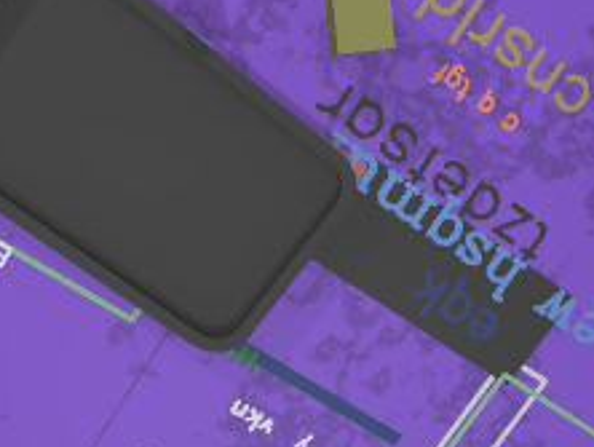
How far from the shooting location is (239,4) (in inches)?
12.89

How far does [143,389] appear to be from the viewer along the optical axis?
13.84 inches

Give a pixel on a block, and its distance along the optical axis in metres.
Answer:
(359, 12), 0.312 metres

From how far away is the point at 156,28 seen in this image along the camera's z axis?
323 mm

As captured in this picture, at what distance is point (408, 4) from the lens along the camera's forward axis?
335 mm

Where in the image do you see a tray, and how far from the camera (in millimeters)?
(124, 143), 329 millimeters

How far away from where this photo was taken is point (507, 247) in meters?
0.359
